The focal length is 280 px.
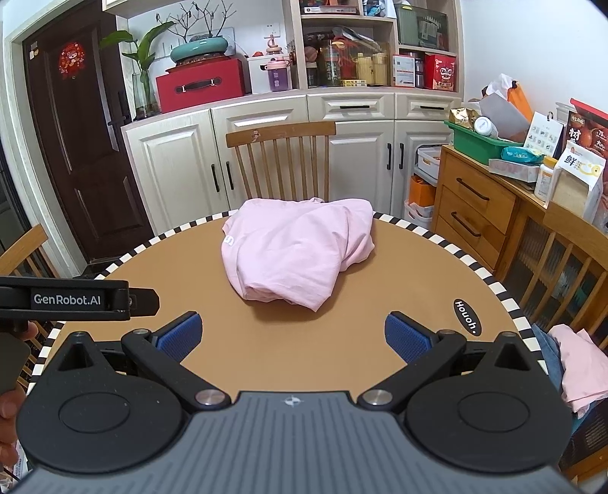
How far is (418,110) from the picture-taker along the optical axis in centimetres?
121.4

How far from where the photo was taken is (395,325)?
0.12m

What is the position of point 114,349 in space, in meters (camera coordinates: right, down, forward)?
(-0.061, 0.032, 0.079)

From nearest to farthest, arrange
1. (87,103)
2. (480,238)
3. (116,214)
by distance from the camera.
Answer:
(480,238)
(87,103)
(116,214)

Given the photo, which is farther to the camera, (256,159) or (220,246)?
(256,159)

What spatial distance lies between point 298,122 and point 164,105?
2.186ft

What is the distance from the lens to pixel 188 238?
66.5 centimetres

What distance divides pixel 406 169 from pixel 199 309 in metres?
1.29

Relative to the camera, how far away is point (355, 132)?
4.145 ft

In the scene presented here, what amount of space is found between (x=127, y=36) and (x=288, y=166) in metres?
1.23

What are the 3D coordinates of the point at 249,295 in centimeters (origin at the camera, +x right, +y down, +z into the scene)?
(-7.1, 6.5, 44.7)

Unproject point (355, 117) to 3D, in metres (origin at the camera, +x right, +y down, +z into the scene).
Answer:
(0.284, -0.643, 1.232)

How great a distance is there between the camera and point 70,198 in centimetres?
167.6

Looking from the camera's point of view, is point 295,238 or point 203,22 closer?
point 295,238

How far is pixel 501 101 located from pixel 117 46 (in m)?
2.03

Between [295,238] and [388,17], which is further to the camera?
[388,17]

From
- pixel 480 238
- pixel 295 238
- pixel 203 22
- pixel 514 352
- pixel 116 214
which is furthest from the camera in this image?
pixel 116 214

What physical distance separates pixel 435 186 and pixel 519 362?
127.1 cm

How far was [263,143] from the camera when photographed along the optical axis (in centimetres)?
120.3

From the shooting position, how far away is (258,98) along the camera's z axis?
115.8 centimetres

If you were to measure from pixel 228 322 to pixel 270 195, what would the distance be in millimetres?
953

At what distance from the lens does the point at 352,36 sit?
1.09 metres

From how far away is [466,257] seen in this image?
49.6 cm
